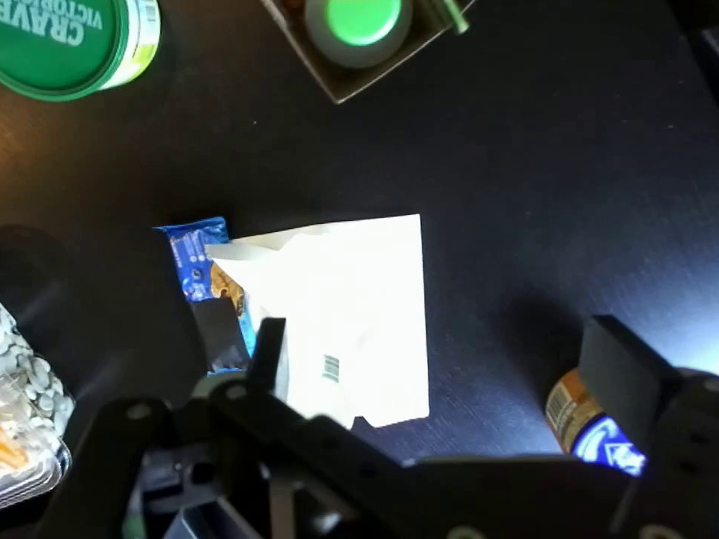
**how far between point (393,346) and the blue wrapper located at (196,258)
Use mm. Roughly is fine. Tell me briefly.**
About 159 millimeters.

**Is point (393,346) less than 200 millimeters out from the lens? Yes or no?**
No

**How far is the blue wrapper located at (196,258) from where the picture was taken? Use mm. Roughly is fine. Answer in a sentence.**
The depth is 369 millimeters.

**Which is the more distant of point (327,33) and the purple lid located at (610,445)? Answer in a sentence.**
That would be the purple lid located at (610,445).

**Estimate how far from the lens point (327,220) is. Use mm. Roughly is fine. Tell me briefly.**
Close to 384 millimeters.

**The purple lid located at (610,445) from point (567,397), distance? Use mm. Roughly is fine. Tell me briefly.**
Approximately 50 millimeters.

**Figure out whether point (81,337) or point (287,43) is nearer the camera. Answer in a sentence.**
Point (287,43) is nearer the lens.

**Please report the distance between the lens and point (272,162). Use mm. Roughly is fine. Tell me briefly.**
367 millimeters.

